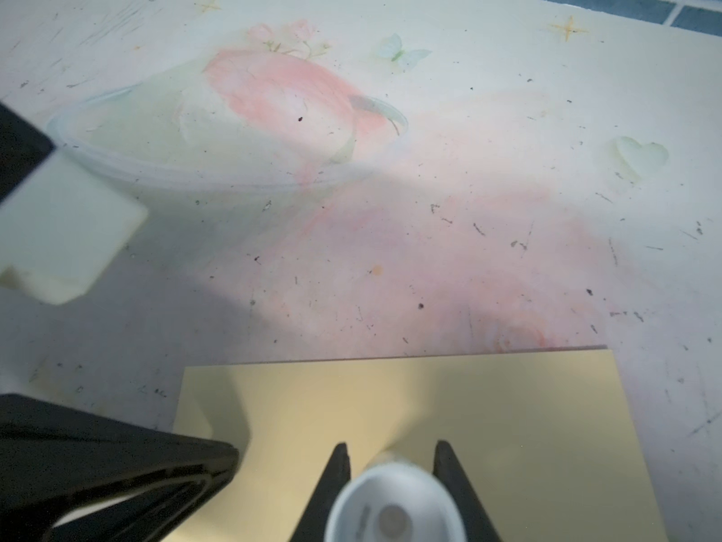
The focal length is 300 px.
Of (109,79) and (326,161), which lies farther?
(109,79)

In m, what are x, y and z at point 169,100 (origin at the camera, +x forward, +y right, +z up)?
(0.262, -0.149, 0.126)

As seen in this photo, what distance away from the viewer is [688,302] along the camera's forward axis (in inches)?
5.94

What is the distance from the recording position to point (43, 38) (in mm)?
314

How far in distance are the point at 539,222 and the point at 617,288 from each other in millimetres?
55

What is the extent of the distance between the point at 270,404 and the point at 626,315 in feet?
0.63

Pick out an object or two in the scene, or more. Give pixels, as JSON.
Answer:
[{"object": "tube", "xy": [394, 497]}]

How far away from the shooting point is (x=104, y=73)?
0.932 ft

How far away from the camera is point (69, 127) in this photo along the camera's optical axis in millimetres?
259

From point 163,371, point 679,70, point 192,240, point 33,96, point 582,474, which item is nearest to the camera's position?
point 582,474

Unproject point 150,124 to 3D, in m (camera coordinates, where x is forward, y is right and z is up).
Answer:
(0.252, -0.157, 0.103)

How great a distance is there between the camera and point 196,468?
12.4cm

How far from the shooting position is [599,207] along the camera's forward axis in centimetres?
18.1

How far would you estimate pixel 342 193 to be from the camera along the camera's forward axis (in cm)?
20.6

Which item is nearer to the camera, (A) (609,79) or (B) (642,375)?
(B) (642,375)

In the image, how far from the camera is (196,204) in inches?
8.44

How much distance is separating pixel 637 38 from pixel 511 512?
1.150 ft

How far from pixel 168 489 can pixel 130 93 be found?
27.9 centimetres
